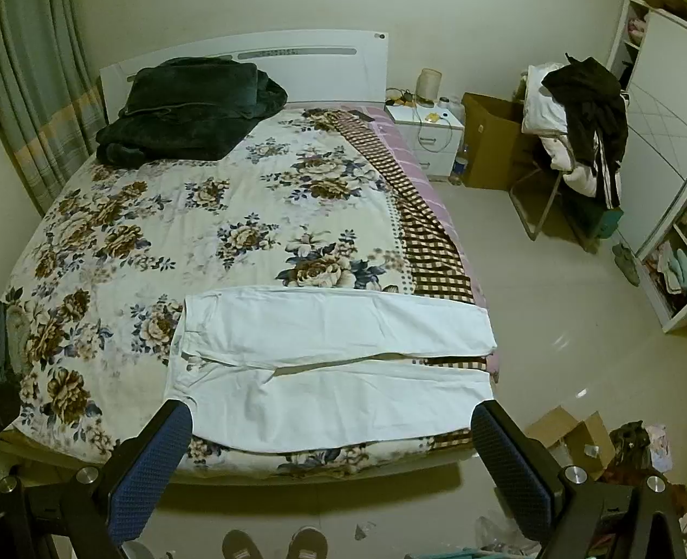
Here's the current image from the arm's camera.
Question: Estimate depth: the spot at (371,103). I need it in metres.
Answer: The camera is 1.888 m from the spot at (371,103).

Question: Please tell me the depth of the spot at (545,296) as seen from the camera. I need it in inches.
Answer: Approximately 64.4 in.

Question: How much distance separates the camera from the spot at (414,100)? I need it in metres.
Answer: About 1.945 m.

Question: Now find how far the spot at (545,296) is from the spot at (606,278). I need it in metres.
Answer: Just about 0.747 m.

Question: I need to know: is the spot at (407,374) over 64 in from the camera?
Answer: No

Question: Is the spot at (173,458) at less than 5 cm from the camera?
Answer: No

